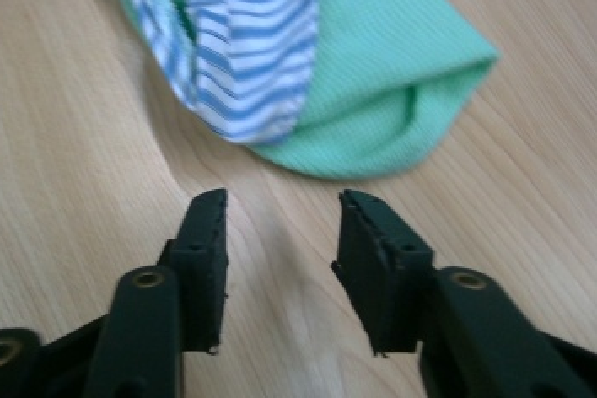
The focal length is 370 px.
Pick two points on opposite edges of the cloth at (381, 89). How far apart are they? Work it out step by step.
True size ≈ 6.5 cm
Opposite edges: (315, 59), (452, 122)
Apparent size = √((452 − 315)² + (122 − 59)²) = 151 px
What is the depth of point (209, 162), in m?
0.140
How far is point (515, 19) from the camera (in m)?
0.194
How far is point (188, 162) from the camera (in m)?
0.139
